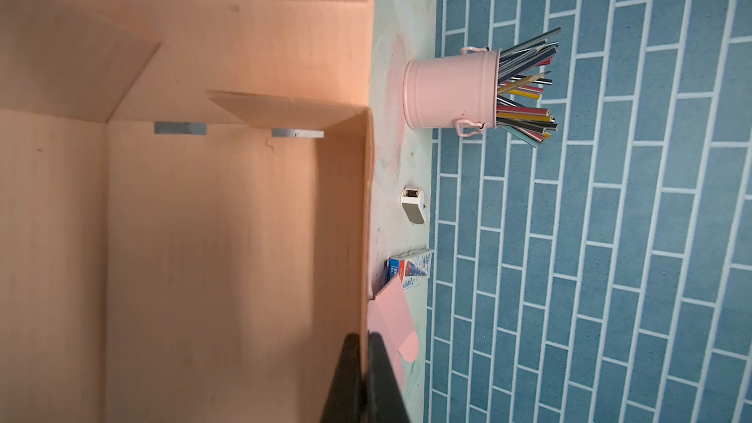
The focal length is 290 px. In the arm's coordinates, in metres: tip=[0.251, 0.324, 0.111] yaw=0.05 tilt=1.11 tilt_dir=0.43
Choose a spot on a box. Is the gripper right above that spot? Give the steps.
Box: pixel (155, 266)
Spot straight below the gripper: (240, 306)
Offset right in the picture ≈ -0.015 m
Offset up in the picture ≈ 0.017 m
Picture right, in the arm's axes = (cos(yaw), sin(yaw)) = (cos(0.05), sin(0.05)) = (0.999, 0.050)
Picture up, in the arm's axes = (-sin(yaw), cos(yaw)) = (-0.050, 0.999)
Move = offset right × picture right + offset up × picture up = -0.015 × (0.999, 0.050) + 0.017 × (-0.050, 0.999) = (-0.016, 0.016) m
Goal = tip + move = (0.251, 0.324) + (-0.016, 0.016) = (0.235, 0.340) m
Length of the move = √((-0.016)² + 0.016²) = 0.023 m
Lined up (within 0.02 m)? 0.023 ≥ 0.02, so no
